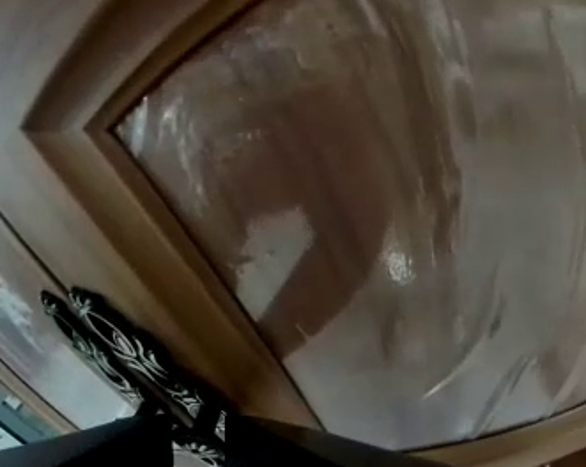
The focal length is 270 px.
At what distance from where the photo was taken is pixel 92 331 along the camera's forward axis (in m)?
0.09

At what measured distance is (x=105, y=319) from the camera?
0.08 metres

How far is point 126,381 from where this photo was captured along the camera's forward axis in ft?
0.29

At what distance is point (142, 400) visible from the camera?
3.61 inches

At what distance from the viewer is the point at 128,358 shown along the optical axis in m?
0.09

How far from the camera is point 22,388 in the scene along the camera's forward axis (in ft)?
0.47
